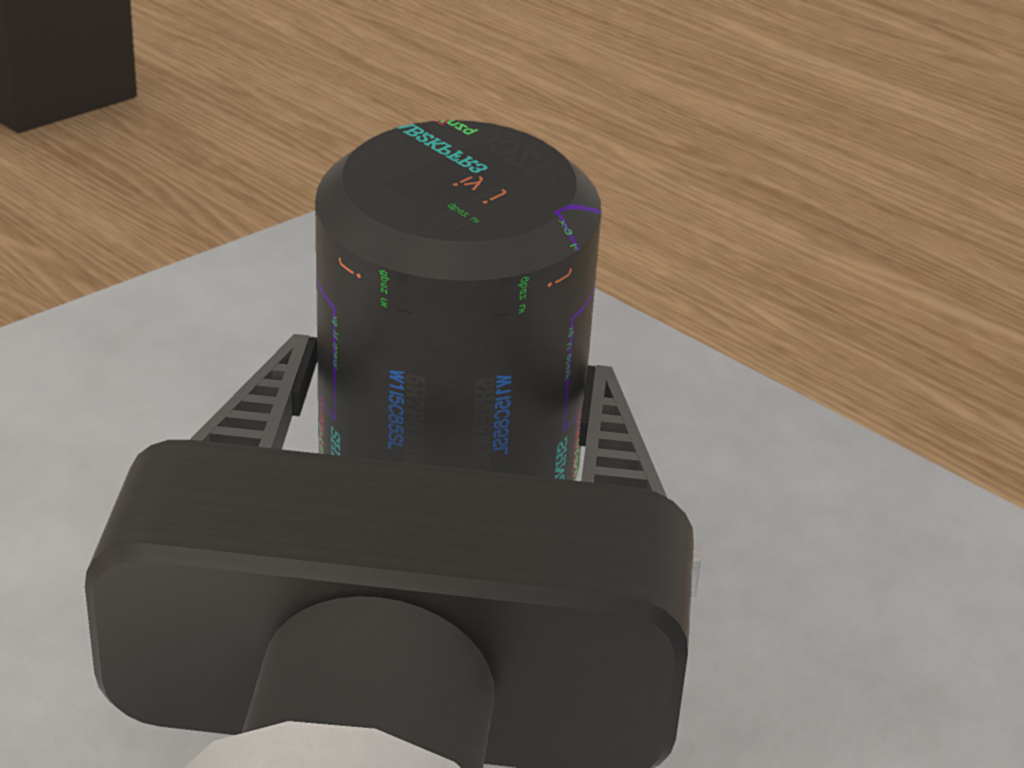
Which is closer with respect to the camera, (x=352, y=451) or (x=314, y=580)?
(x=314, y=580)

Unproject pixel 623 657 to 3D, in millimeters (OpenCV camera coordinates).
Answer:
(21, 53, 381)

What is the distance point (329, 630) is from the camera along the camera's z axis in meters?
0.37

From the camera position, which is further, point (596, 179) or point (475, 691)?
point (596, 179)

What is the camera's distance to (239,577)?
0.38m

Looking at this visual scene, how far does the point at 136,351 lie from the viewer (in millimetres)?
699

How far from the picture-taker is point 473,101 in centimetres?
304.8

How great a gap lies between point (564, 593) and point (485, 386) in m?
0.08

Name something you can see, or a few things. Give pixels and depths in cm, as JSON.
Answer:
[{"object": "jar", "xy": [455, 300], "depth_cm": 42.7}]

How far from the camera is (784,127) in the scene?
3006 mm

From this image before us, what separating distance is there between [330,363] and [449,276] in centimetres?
4.8

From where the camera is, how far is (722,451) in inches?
25.87

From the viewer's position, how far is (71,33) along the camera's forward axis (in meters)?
2.88

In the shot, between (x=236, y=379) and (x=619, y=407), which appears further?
(x=236, y=379)

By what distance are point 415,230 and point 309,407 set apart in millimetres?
251

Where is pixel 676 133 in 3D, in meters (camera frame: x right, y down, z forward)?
(0.247, -0.376, 2.974)

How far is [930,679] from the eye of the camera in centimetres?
56.1

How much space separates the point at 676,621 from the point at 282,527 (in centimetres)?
7.8
